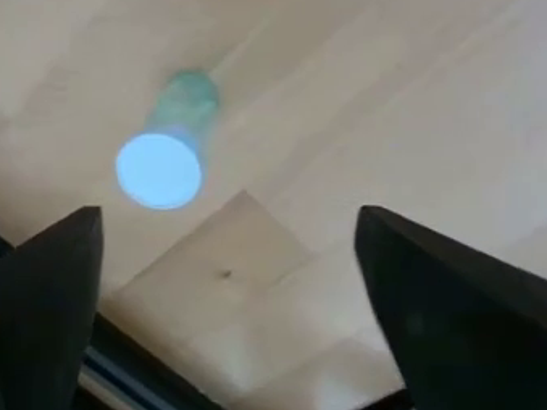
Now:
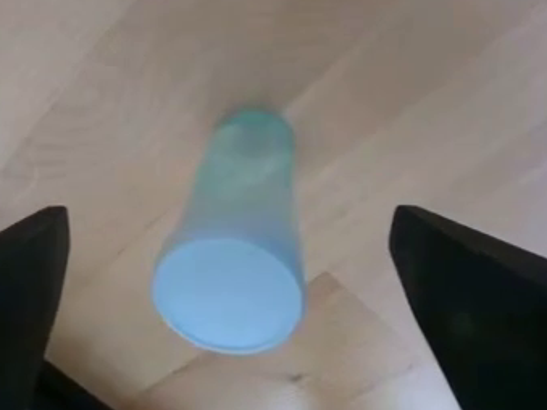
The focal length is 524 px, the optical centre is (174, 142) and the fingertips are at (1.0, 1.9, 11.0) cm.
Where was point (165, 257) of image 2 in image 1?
[121, 148]
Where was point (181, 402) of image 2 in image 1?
[143, 300]
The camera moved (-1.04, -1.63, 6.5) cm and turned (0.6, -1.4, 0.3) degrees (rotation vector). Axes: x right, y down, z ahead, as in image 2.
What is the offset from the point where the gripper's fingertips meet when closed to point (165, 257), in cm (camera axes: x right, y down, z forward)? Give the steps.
Same point in image 1: (121, 148)
Lens distortion: small
Corrected for the turn = (121, 148) rotated by (-0.6, 1.4, -0.3) degrees = (134, 154)
Shift in y = 154 - 257 = -103 px
Pixels from centre = 154 - 142 = 12 px
Depth = (focal length * move down - pixels from centre * move ahead) / shift = (524 * (-1.63) - 12 * 6.5) / (-103) = (-854.12 - 78) / (-103) = -932.12 / (-103) = 9.0 cm
Right of the camera = (x - centre x) * depth / focal length = (165 - 174) * 9.0 / 524 = -0.2 cm
Down from the camera = (y - centre y) * depth / focal length = (257 - 142) * 9.0 / 524 = 2.0 cm
From the fingertips = (right, down, depth) - fingertips = (-0.2, 2.0, 9.0) - (1.0, 1.9, 11.0) = (-1.2, 0.1, -2.0) cm
Between the fingers? yes
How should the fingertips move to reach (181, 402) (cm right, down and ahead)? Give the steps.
Same point in image 1: (143, 300)
Lens distortion: small
Corrected for the turn = (143, 300) rotated by (-0.6, 1.4, -0.3) degrees = (157, 306)
Shift in y = 306 - 402 = -96 px
Pixels from centre = 306 - 142 = 164 px
Depth = (focal length * move down - pixels from centre * move ahead) / shift = (524 * (-1.63) - 164 * 6.5) / (-96) = (-854.12 - 1066) / (-96) = -1920.12 / (-96) = 20.0 cm
Right of the camera = (x - centre x) * depth / focal length = (181 - 174) * 20.0 / 524 = 0.3 cm
Down from the camera = (y - centre y) * depth / focal length = (402 - 142) * 20.0 / 524 = 9.9 cm
From the fingertips = (right, down, depth) - fingertips = (0.3, 9.9, 20.0) - (1.0, 1.9, 11.0) = (-0.7, 8.0, 9.0) cm
Between the fingers? no
